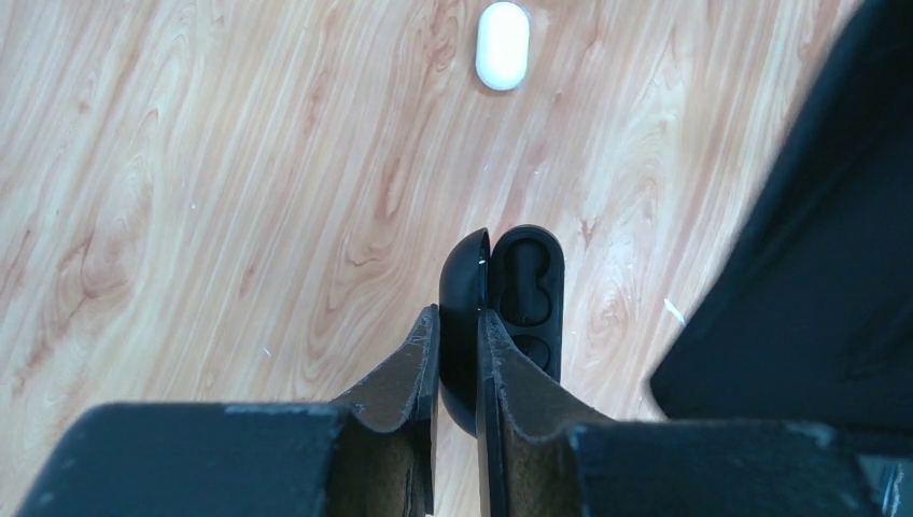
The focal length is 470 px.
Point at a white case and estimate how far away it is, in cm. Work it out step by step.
Pixel: (503, 44)
Endpoints: (476, 45), (529, 47)
Span in the image = √((529 − 476)² + (47 − 45)²) = 53 px
True span ≈ 4.1 cm
Distance from the camera = focal length × true span / span in the image = 470 × 4.1 / 53 = 36.4 cm
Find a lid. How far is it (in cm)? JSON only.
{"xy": [463, 275], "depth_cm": 13.6}
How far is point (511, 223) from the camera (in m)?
0.372
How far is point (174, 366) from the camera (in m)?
0.352
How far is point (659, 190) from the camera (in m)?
0.381
